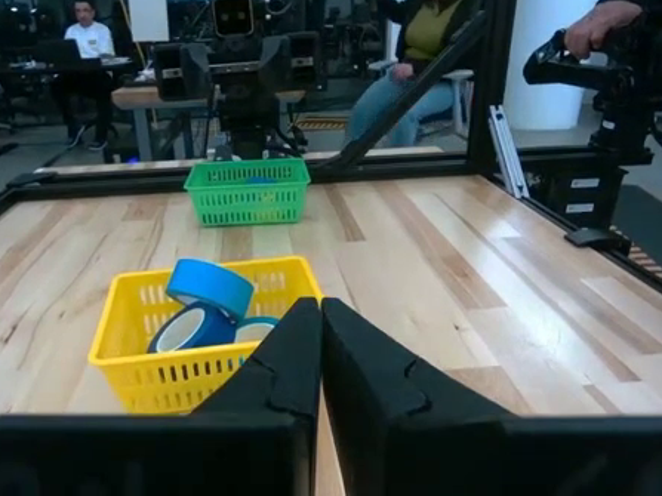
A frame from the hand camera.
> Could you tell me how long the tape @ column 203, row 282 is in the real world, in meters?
Roughly 0.057 meters.
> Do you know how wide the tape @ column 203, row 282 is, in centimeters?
That'd be about 2.6 centimeters.
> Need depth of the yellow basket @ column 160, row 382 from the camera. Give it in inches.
It's 11.6 inches away.
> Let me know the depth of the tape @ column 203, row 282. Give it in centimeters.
Maybe 32.9 centimeters.
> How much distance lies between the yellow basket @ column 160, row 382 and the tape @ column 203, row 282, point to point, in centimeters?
That's roughly 7.1 centimeters.
